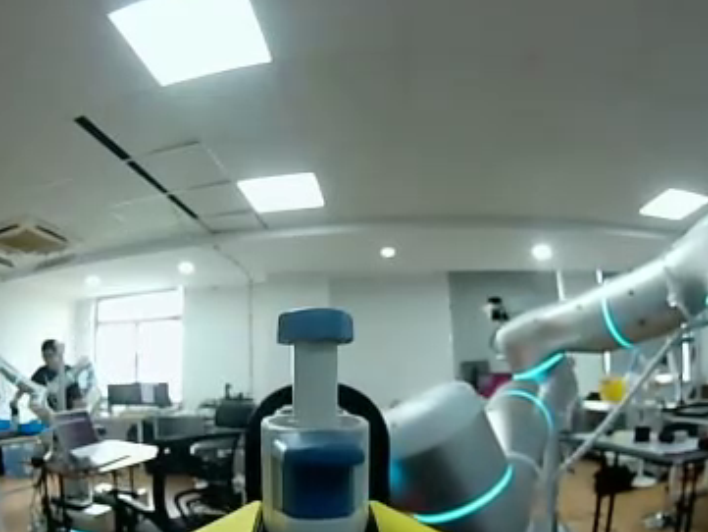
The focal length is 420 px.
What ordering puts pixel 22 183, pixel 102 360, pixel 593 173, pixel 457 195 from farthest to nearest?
pixel 102 360
pixel 457 195
pixel 593 173
pixel 22 183

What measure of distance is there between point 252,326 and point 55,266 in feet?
8.717

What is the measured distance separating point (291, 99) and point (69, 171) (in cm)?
166.1

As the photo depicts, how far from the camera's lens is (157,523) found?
1288 mm

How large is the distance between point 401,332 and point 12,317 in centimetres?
516.3

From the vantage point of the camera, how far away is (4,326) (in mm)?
3870

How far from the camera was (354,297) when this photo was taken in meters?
5.419

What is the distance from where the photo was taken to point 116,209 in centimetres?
313.1

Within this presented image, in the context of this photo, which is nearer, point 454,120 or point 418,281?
point 454,120

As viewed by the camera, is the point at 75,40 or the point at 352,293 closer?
the point at 75,40

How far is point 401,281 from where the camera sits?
5.486 meters

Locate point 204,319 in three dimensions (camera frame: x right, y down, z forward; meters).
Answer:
(-2.012, 0.680, 5.362)

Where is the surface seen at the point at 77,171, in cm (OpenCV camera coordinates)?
(-190.8, -77.3, 244.7)

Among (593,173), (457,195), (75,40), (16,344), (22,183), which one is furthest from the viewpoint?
(16,344)

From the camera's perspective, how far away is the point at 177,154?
100.85 inches

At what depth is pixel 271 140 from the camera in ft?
8.472

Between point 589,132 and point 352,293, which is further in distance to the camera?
point 352,293

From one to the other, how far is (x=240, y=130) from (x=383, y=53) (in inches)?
40.20

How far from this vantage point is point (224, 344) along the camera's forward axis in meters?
5.261

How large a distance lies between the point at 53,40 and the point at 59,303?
16.544ft

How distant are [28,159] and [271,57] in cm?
177.8

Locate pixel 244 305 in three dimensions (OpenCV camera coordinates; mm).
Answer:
(-1457, 504, 5403)

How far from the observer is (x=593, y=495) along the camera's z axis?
2.889m
